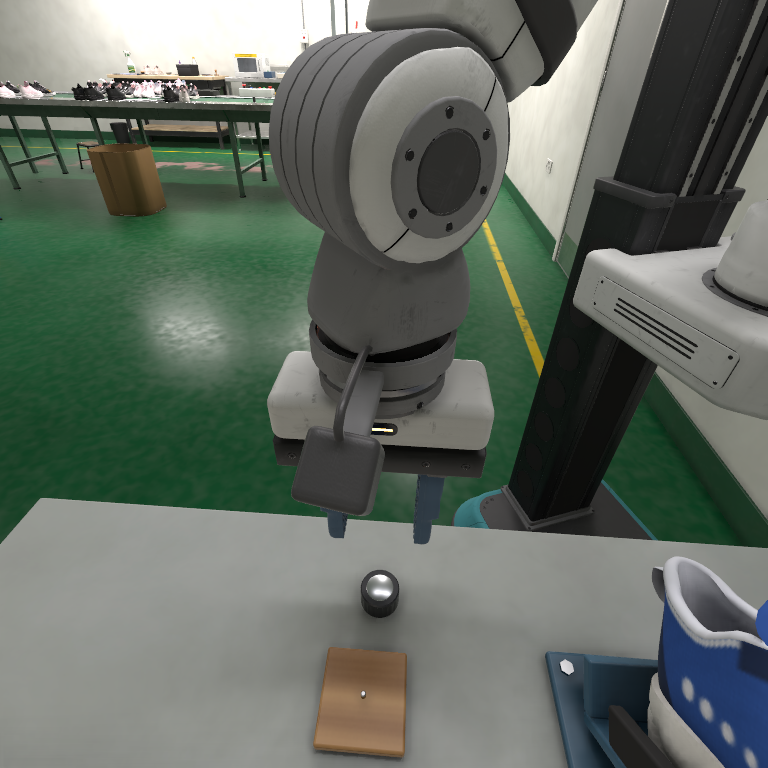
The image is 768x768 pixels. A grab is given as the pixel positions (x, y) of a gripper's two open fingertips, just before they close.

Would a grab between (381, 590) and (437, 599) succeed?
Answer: No

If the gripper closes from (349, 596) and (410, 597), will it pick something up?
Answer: Yes

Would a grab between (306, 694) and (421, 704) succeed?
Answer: Yes

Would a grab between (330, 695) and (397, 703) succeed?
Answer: No

